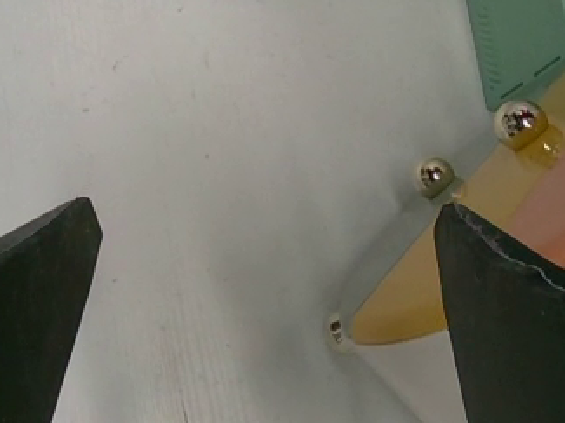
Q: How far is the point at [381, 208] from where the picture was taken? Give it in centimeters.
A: 41.8
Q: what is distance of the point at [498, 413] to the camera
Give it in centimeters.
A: 11.1
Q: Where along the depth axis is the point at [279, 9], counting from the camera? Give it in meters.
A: 0.435
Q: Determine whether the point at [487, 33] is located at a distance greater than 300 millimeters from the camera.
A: yes
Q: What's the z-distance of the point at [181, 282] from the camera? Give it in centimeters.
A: 36.7
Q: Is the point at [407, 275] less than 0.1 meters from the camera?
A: no
